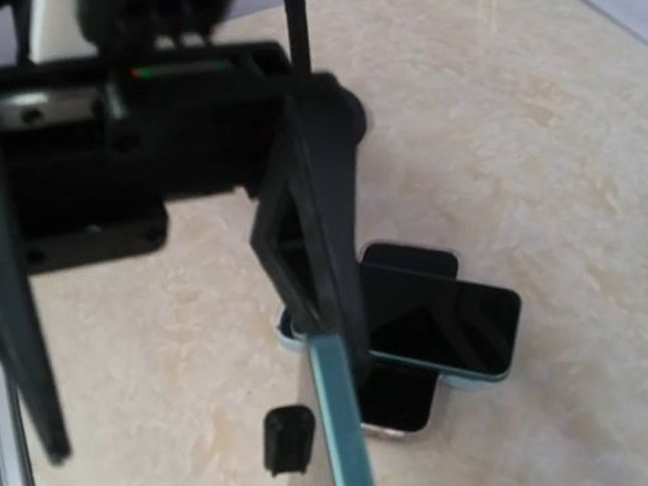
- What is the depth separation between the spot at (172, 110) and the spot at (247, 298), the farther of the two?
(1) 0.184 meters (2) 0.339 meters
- 2
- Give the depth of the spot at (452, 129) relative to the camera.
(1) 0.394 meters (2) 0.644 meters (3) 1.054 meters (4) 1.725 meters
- 2
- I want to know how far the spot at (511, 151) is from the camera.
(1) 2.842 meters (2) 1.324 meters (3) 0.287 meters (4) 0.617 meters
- 4
